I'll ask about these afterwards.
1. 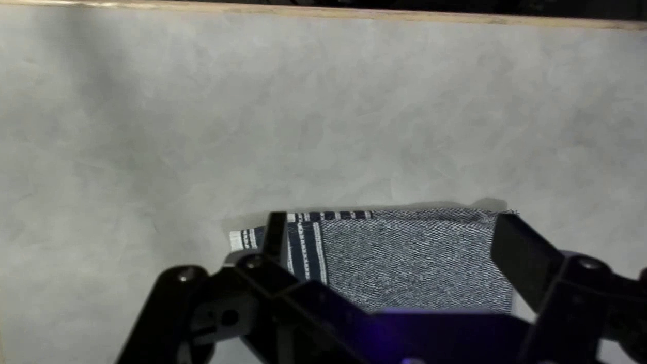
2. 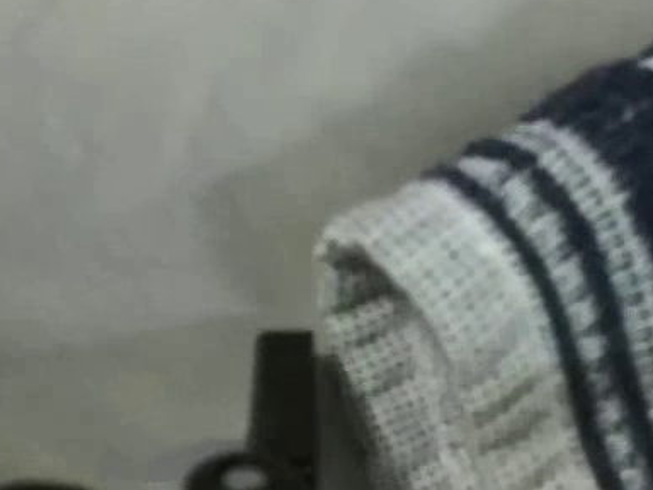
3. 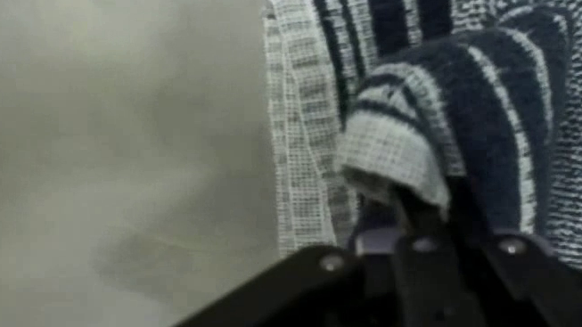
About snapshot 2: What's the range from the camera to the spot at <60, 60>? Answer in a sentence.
The camera's distance to the spot at <60, 60> comes out to 15.8 cm.
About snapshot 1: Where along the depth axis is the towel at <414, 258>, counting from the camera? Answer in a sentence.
The towel at <414, 258> lies at roughly 47.8 cm from the camera.
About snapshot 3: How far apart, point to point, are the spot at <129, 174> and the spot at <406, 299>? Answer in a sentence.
The estimated distance from the spot at <406, 299> to the spot at <129, 174> is 13.8 cm.
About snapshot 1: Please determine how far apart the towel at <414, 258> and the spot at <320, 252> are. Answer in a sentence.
The estimated distance from the spot at <320, 252> to the towel at <414, 258> is 12.0 cm.
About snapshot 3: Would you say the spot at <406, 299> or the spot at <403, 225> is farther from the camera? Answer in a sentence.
As for the spot at <406, 299> and the spot at <403, 225>, the farther away is the spot at <403, 225>.
